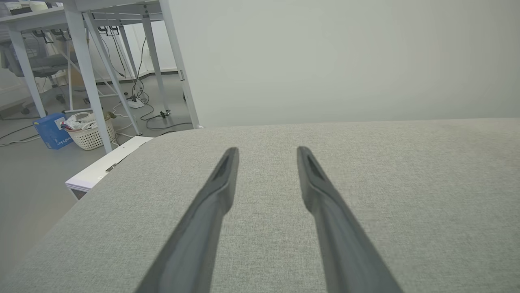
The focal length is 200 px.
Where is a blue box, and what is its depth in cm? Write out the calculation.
Location: (50, 130)
Edge pixels: (47, 115), (62, 147)
Size in pixels = √((62 − 47)² + (147 − 115)²) = 35 px
Actual size ≈ 22.5 cm
Depth = focal length × actual size / size in pixels = 200 × 22.5 / 35 = 128.6 cm
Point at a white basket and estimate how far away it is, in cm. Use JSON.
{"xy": [87, 132], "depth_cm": 115.8}
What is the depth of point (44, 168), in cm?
113.0
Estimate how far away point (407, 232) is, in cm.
21.0
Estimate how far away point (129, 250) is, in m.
0.227
